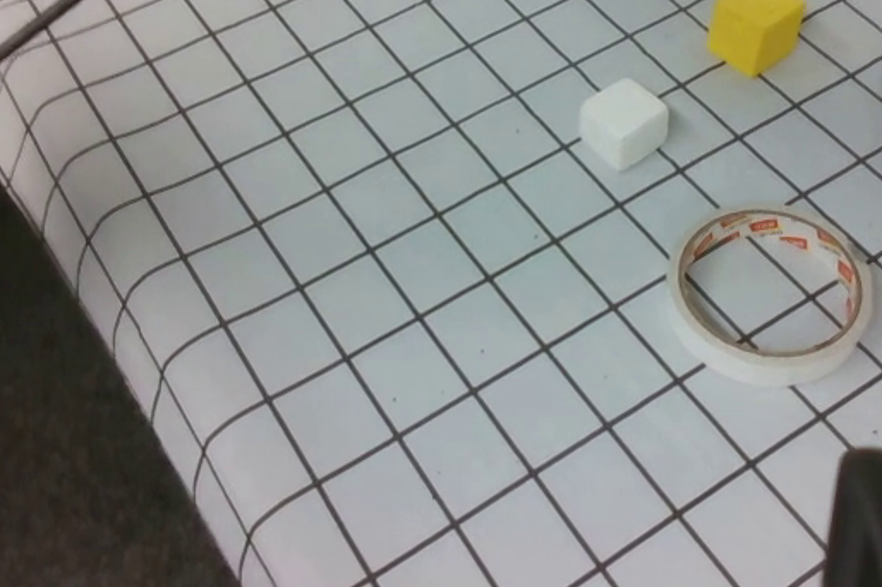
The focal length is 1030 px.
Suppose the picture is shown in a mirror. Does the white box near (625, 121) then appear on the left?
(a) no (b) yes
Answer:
(b) yes
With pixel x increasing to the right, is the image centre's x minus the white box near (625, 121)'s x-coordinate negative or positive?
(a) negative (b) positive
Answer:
(a) negative
